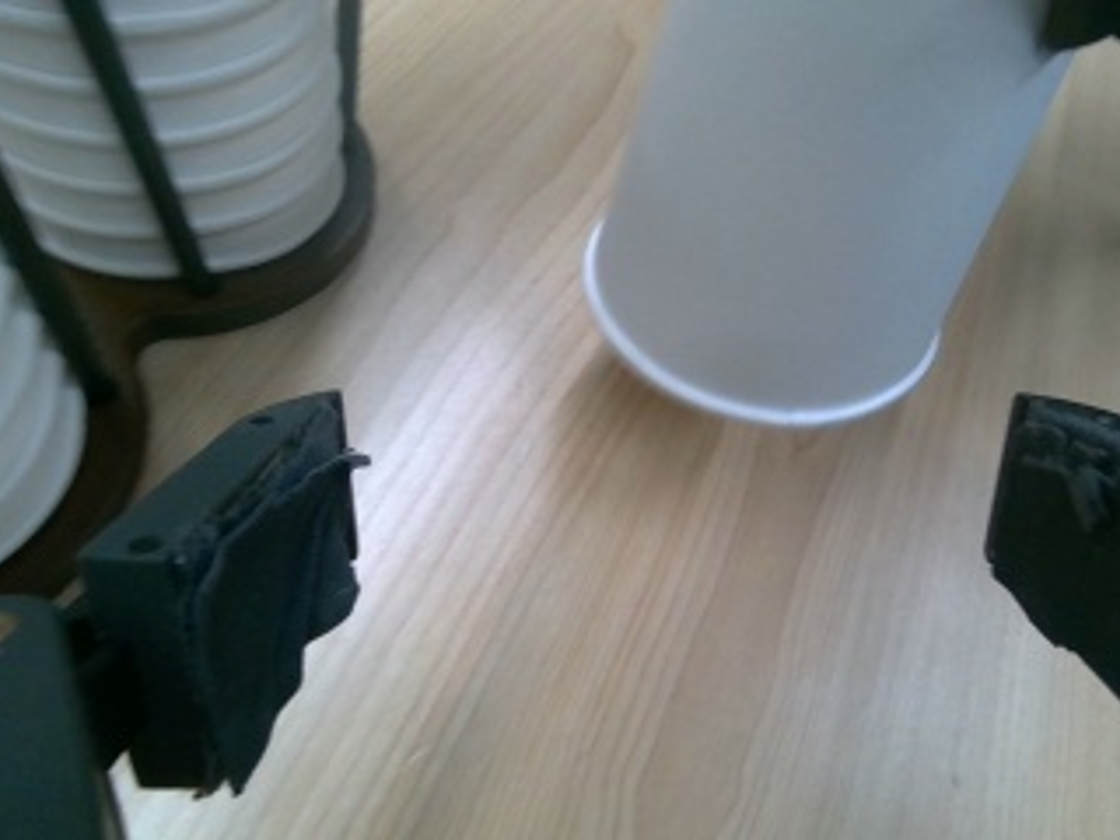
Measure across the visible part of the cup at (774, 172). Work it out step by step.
Real span ≈ 7.5 cm
Edges: (635, 126), (977, 241)
Span in pixels = √((977 − 635)² + (241 − 126)²) = 361 px
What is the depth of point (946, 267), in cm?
15.9
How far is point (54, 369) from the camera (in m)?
0.156
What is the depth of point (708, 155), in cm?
14.8
